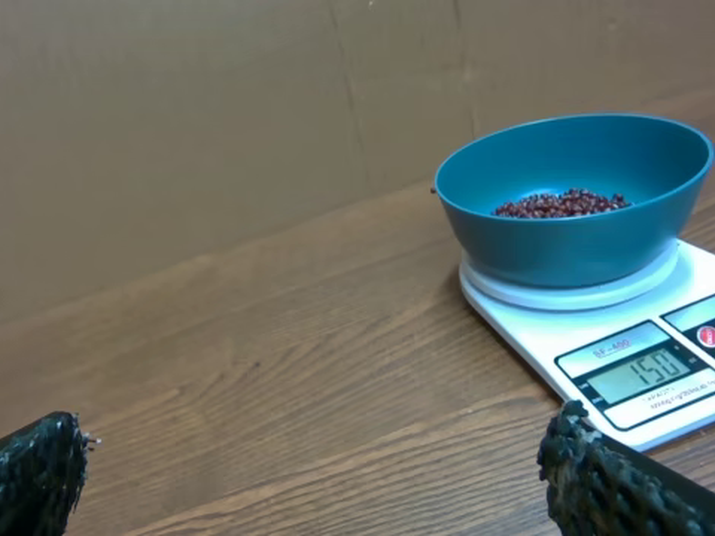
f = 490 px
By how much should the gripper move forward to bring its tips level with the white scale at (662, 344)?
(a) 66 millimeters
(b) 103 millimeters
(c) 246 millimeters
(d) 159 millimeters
(d)

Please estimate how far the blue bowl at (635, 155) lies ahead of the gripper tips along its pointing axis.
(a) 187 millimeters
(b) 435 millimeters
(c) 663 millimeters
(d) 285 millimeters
(d)

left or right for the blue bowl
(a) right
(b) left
(a)

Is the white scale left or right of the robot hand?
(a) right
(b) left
(a)

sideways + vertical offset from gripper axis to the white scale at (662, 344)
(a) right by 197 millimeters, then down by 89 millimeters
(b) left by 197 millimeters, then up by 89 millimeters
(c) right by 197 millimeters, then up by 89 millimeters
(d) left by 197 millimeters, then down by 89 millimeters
(a)

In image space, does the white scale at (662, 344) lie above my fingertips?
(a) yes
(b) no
(a)

